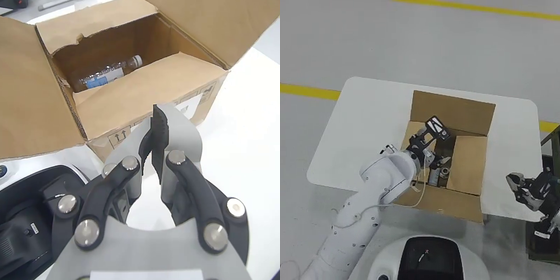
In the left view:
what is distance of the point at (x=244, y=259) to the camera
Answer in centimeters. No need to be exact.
Close to 6 centimeters.
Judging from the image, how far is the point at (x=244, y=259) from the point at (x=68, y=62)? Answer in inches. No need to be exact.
17 inches or so.
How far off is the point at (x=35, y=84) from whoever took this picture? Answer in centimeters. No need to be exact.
Maybe 22 centimeters.
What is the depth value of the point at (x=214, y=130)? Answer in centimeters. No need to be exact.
I'd say 38 centimeters.
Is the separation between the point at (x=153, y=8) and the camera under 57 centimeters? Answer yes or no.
Yes.
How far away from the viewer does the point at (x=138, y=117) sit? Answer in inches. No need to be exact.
The point at (x=138, y=117) sits about 9 inches away.
